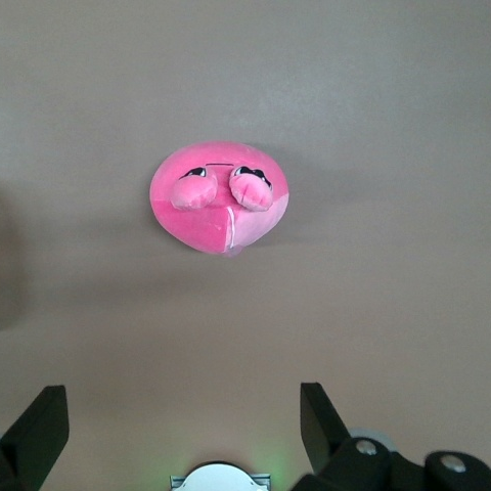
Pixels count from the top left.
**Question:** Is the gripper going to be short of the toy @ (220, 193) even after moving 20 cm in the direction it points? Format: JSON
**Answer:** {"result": true}

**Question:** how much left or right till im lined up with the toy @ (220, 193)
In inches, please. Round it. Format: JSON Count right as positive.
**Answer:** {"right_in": 1}

